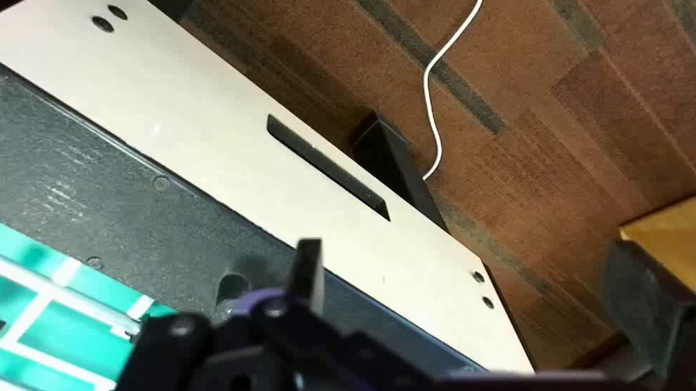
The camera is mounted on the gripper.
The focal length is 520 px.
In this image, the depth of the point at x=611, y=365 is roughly 90.6 inches.
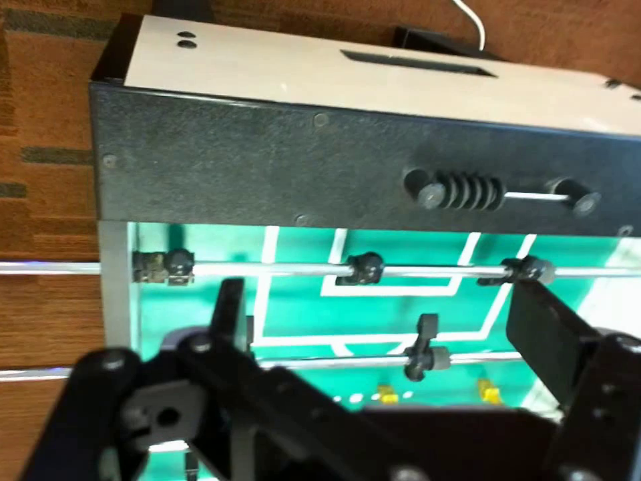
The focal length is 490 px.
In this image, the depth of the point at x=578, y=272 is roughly 29.0 inches.
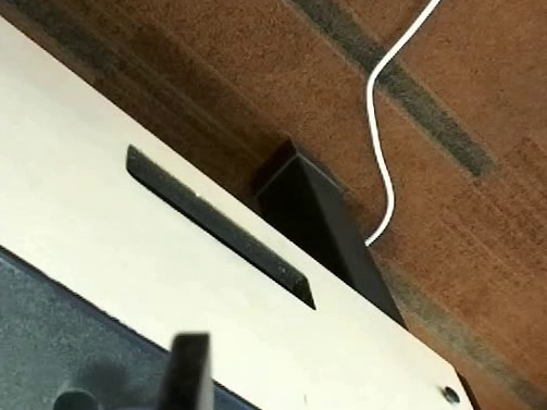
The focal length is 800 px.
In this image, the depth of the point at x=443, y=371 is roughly 34.7 inches.
